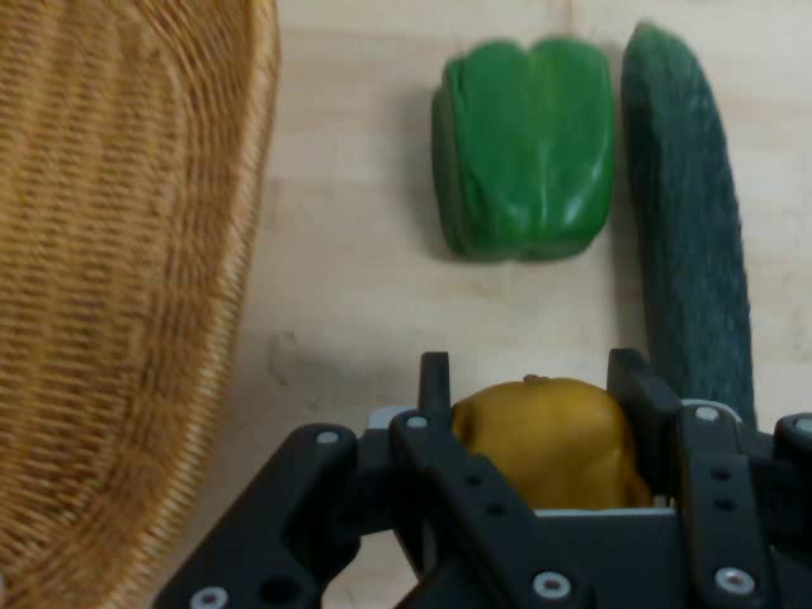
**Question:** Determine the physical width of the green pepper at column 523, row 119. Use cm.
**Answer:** Maybe 7.0 cm.

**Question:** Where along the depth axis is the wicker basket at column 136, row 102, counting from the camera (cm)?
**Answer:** 33.2 cm from the camera.

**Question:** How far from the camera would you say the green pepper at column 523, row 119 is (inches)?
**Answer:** 11.3 in or so.

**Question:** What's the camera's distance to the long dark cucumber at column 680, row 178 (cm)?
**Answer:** The long dark cucumber at column 680, row 178 sits about 31.4 cm away.

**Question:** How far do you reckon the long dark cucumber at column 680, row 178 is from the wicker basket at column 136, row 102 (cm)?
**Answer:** Best guess: 23.1 cm.

